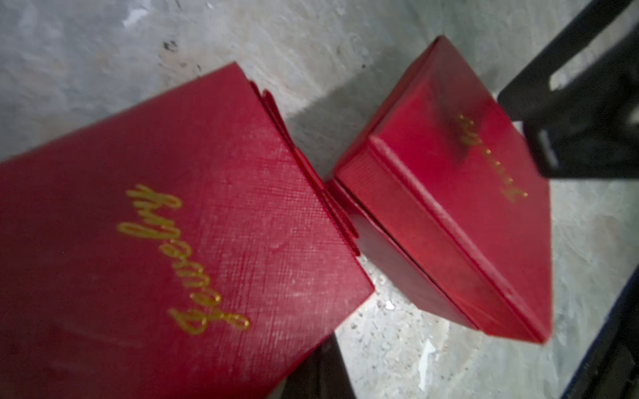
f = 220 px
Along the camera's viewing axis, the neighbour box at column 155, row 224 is 6.0cm out.
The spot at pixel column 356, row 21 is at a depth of 13.1cm.
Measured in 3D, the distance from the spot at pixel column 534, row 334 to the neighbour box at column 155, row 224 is 11.9cm.
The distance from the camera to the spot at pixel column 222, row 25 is 10.8cm.
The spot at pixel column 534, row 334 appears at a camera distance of 7.2cm.
